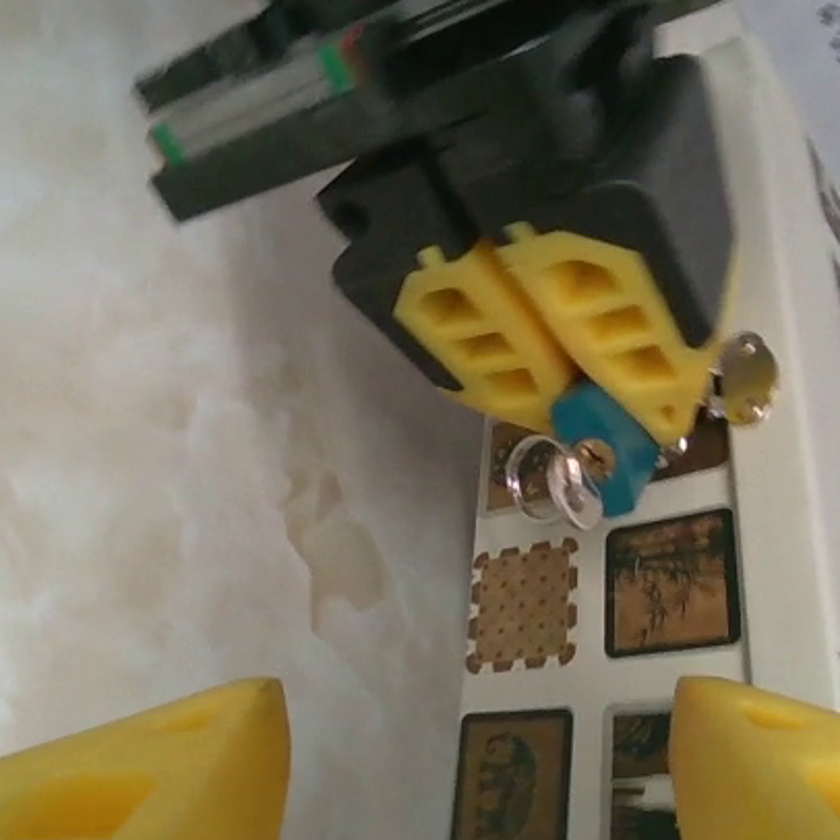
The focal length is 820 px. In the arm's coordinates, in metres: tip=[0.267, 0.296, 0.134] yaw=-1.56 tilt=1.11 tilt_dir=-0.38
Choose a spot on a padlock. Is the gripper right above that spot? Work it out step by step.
Padlock: at (603, 425)
Where the gripper would land: (143, 797)
Error right in the picture ≈ 0.038 m
Error up in the picture ≈ 0.057 m
Picture right, in the arm's axes = (cos(yaw), sin(yaw)) = (cos(-1.56), sin(-1.56)) = (0.011, -1.000)
Picture up, in the arm's axes = (-sin(yaw), cos(yaw)) = (1.000, 0.011)
Move = error right × picture right + error up × picture up = 0.038 × (0.011, -1.000) + 0.057 × (1.000, 0.011) = (0.057, -0.037) m
New position = tip + move = (0.267, 0.296) + (0.057, -0.037) = (0.324, 0.259) m
Distance to move = √(0.057² + (-0.037)²) = 0.068 m
Lined up (within 0.02 m)? 0.068 ≥ 0.02, so no
